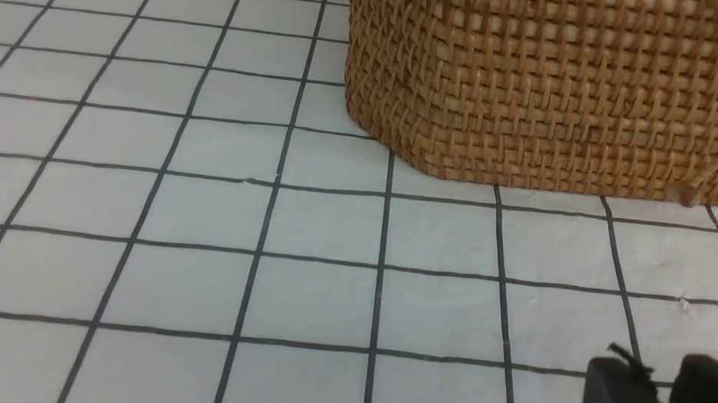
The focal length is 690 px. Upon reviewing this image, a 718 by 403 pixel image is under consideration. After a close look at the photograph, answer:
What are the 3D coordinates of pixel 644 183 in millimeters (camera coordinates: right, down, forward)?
(130, -8, 311)

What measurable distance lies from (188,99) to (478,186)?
154 millimetres

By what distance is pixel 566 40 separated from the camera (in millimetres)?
264

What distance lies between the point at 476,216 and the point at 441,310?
0.059m

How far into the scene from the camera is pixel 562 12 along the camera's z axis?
25.6 cm

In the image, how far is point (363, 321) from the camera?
0.266 metres

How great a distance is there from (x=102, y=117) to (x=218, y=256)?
0.359ft

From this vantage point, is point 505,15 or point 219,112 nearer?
point 505,15

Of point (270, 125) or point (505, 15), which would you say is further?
point (270, 125)

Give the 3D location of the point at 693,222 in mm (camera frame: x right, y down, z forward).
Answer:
(158, 10, 321)

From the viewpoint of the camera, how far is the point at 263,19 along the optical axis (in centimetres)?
42.5

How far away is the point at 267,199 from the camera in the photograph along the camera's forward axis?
312 mm

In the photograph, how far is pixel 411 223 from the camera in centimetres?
30.6

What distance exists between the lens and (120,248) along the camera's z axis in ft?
0.931

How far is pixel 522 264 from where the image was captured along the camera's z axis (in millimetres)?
294

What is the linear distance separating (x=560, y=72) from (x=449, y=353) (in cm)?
11.9

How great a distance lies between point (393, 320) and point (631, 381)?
6.71 inches

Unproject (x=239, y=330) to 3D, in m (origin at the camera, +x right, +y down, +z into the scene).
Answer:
(-0.045, 0.049, 0.259)

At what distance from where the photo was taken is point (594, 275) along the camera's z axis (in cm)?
29.2

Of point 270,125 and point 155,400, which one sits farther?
point 270,125

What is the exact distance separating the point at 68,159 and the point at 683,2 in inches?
10.37
